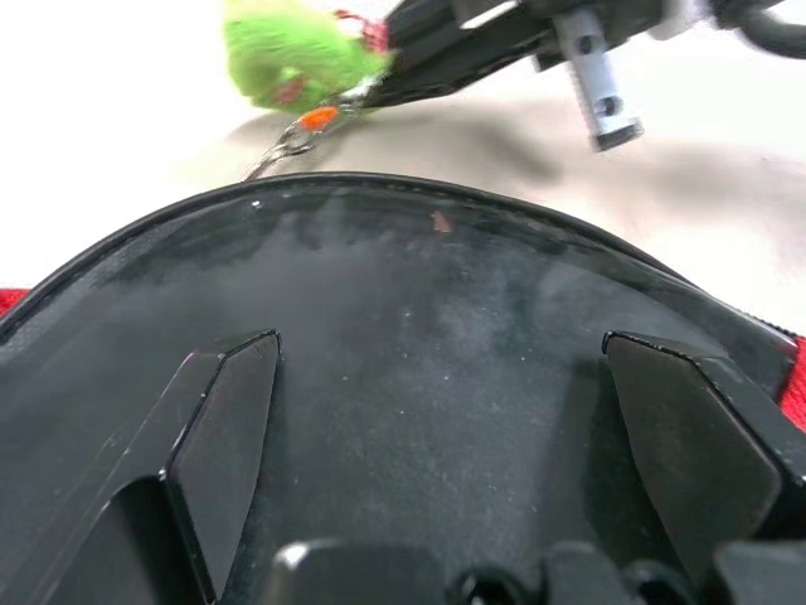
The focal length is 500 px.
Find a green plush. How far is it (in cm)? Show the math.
Pixel: (283, 43)
Opposite edges: (228, 57), (389, 57)
Span in the image = 389 − 228 = 161 px
True span ≈ 5.4 cm
Distance from the camera = focal length × true span ÷ span in the image = 500 × 5.4 ÷ 161 = 16.8 cm
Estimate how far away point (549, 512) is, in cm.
8.9
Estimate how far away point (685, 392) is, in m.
0.075
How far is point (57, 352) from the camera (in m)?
0.115
